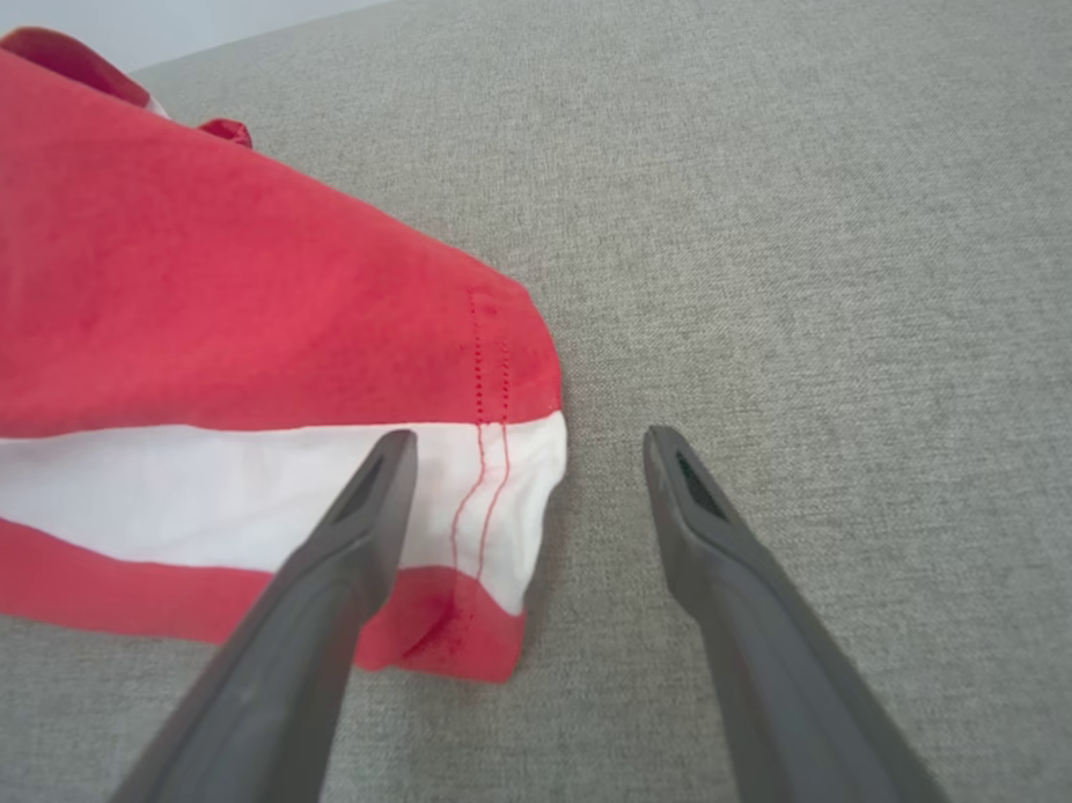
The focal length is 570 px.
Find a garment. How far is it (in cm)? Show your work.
Location: (96, 306)
Endpoints: (135, 635), (206, 124)
Size in pixels = sqrt((206 - 135)^2 + (635 - 124)^2) = 516 px
Real size ≈ 12.3 cm
Distance from the camera = focal length * real size / size in pixels = 570 * 12.3 / 516 = 13.6 cm
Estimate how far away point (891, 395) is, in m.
0.123
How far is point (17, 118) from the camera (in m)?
0.123
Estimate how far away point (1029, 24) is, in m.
0.181
